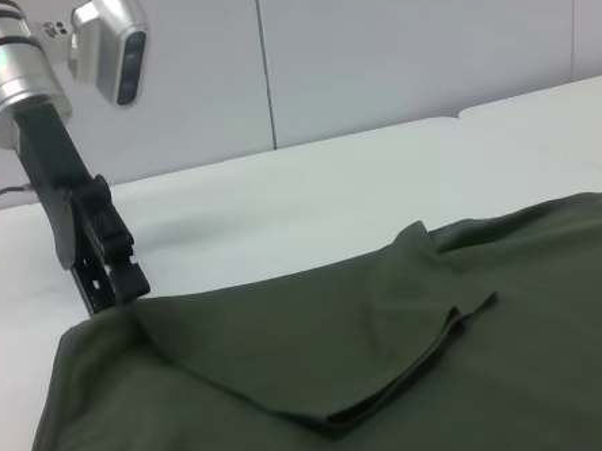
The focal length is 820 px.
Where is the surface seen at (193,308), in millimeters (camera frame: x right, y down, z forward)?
(-72, 55, 543)

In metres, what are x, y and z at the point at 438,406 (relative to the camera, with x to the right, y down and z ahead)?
(0.070, 0.093, 0.422)

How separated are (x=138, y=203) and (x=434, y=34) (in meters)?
0.40

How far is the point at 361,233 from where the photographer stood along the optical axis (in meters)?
0.67

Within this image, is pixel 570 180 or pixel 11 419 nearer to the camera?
pixel 11 419

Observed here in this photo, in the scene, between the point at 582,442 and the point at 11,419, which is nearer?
the point at 582,442

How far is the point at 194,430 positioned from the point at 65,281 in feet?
0.88

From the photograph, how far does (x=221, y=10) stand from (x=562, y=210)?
405 mm

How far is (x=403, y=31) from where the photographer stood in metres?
0.94

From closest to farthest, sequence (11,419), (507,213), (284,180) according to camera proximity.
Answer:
(11,419) < (507,213) < (284,180)

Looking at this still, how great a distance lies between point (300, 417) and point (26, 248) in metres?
0.39

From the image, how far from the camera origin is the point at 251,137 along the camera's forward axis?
90.4 centimetres

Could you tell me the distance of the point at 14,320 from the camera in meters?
0.59

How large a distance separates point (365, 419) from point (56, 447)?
6.38 inches

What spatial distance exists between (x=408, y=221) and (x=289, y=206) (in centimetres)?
12.0

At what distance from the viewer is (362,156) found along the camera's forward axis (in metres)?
0.86

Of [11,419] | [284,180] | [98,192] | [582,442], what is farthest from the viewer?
[284,180]

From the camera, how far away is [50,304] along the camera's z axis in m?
0.61

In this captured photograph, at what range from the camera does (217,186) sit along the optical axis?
82.2cm

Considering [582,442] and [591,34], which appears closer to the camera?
[582,442]

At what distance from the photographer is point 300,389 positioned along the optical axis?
0.44m

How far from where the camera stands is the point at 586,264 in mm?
562

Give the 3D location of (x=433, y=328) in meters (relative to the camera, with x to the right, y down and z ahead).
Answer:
(0.079, 0.061, 0.492)
